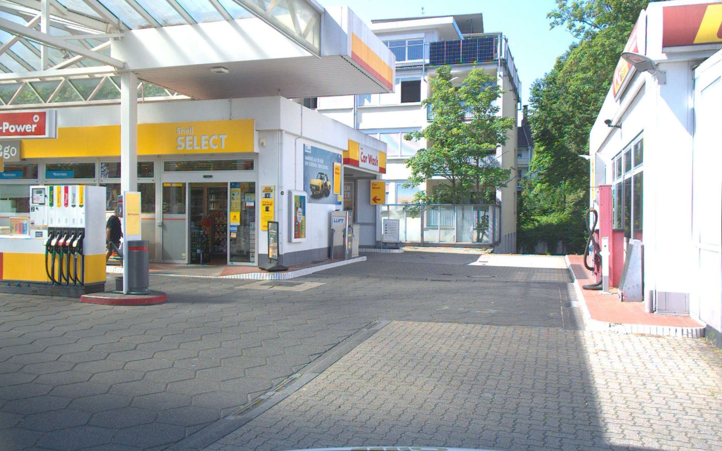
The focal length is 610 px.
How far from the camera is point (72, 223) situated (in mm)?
10942

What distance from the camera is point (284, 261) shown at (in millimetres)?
15713

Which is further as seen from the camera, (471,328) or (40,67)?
(40,67)

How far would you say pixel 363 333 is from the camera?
8125 millimetres

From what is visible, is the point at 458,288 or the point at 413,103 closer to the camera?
the point at 458,288

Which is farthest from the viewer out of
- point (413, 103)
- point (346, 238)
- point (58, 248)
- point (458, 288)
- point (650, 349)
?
point (413, 103)

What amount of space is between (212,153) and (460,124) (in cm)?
1504

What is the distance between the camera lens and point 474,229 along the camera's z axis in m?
32.2

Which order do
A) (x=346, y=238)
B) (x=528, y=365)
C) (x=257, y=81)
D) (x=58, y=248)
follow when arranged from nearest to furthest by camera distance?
(x=528, y=365) → (x=58, y=248) → (x=257, y=81) → (x=346, y=238)

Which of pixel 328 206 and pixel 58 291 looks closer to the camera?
pixel 58 291

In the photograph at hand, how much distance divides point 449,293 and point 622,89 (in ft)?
16.4

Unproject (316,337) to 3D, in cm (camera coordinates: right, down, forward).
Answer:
(-66, 143, 789)

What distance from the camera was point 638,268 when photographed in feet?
33.8

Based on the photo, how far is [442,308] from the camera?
33.7 ft

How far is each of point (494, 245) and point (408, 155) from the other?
7.32 meters

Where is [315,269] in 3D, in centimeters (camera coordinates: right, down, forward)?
(-136, 120, 1601)

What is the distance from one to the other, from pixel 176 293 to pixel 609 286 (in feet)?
27.0

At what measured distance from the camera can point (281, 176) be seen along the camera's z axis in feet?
51.4

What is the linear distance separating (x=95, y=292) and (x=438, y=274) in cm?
891

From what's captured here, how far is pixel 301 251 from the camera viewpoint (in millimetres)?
17213

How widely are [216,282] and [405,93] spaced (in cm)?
2676

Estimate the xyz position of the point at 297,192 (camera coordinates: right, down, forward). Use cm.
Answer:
(-187, -75, 1638)

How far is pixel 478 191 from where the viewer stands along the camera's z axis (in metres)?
29.6
